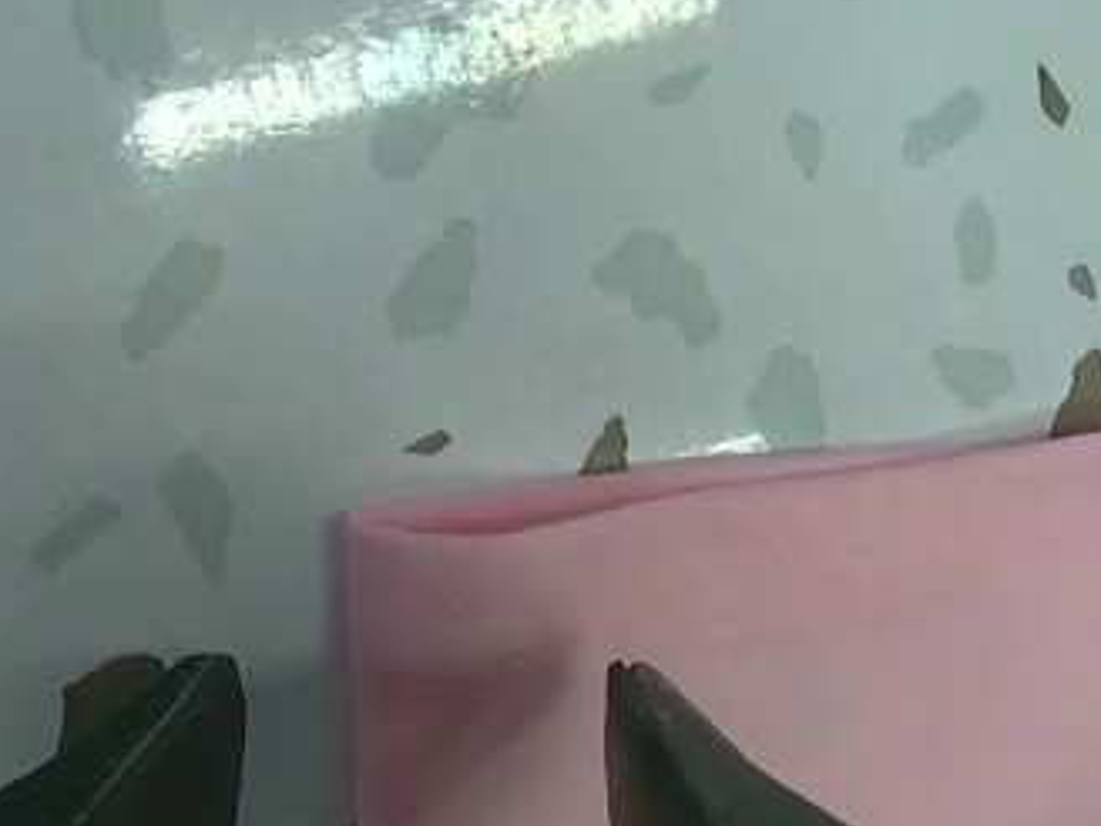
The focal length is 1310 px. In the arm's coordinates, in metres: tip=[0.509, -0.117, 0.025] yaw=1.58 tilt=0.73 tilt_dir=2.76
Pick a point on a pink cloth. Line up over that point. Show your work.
Pink cloth: pixel (1048, 666)
Where the gripper would land: (391, 652)
Offset right in the picture ≈ 0.103 m
Offset up in the picture ≈ -0.014 m
Picture right, in the arm's axes = (cos(yaw), sin(yaw)) = (cos(1.58), sin(1.58)) = (-0.009, 1.000)
Picture up, in the arm's axes = (-sin(yaw), cos(yaw)) = (-1.000, -0.009)
Move = offset right × picture right + offset up × picture up = 0.103 × (-0.009, 1.000) + (-0.014) × (-1.000, -0.009) = (0.013, 0.103) m
Goal = tip + move = (0.509, -0.117) + (0.013, 0.103) = (0.522, -0.014) m
Distance to move = √(0.013² + 0.103²) = 0.104 m
Lined up to begin with (within 0.02 m)? 0.104 ≥ 0.02, so no
